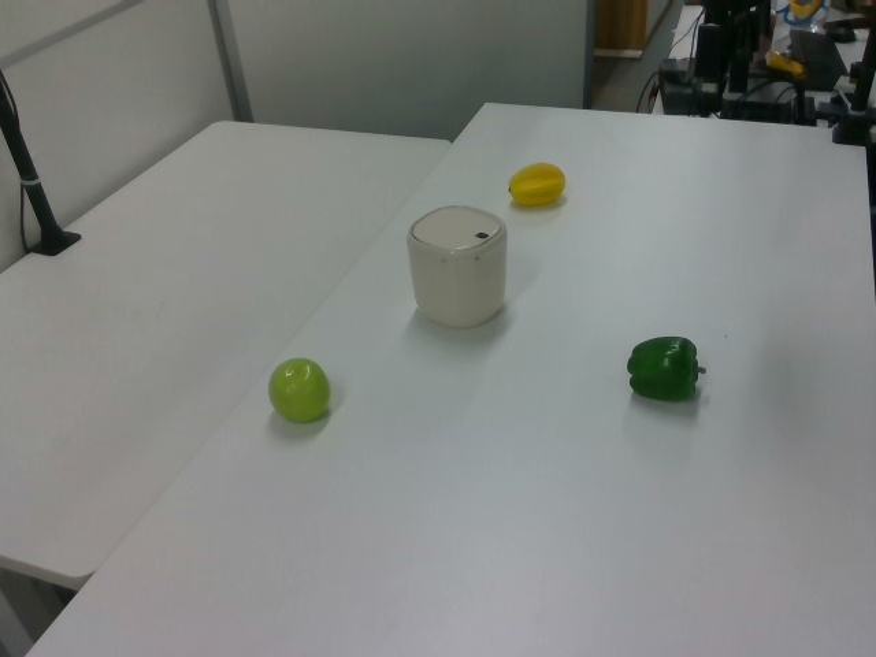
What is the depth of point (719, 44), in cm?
94.0
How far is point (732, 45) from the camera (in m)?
0.966
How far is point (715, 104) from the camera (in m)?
0.988
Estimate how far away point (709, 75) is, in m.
0.956
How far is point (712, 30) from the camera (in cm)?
93.8
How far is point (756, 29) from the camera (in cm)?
103.0
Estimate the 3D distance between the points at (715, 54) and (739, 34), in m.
0.051
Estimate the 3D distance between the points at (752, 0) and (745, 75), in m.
0.122
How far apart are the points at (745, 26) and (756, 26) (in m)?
0.052
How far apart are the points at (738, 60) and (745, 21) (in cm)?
6.5
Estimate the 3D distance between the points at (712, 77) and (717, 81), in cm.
2.6
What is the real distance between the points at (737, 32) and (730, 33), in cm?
1.1
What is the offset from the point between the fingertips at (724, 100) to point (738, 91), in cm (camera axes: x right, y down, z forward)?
2.7, -2.0, 2.8
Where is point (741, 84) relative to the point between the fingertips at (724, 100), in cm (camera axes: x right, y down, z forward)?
2.8, -2.7, 2.2
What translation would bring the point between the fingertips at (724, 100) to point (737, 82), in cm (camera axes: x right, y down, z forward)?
2.4, -2.9, 2.4
